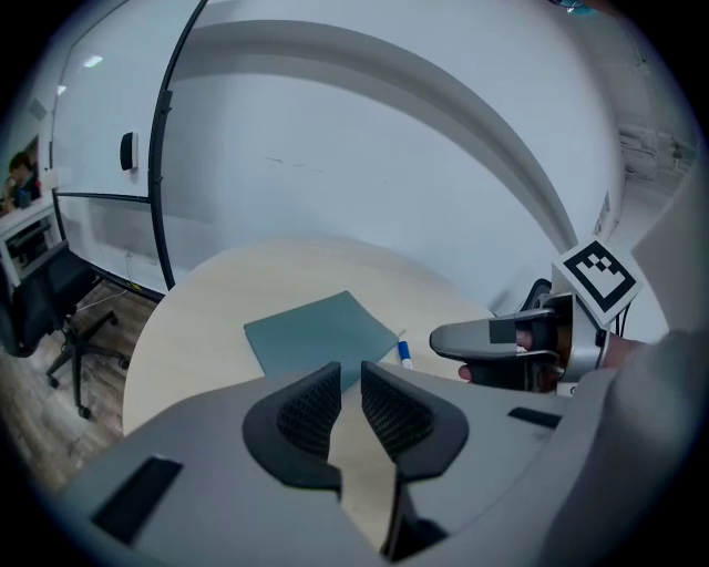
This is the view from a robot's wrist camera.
In this image, is the spot at column 247, row 263 over 160mm away from the camera?
(A) No
(B) Yes
Answer: (B)
What depth does the camera see the spot at column 479, row 328 at?
(A) 32mm
(B) 227mm
(C) 61mm
(D) 118mm
Answer: (D)
Camera-to-spot at column 305, row 281 range?
(A) 798mm
(B) 3481mm
(C) 1667mm
(D) 382mm
Answer: (D)
Guess how far the spot at column 326, row 185 is from the lens.
(A) 273mm
(B) 624mm
(C) 413mm
Answer: (B)
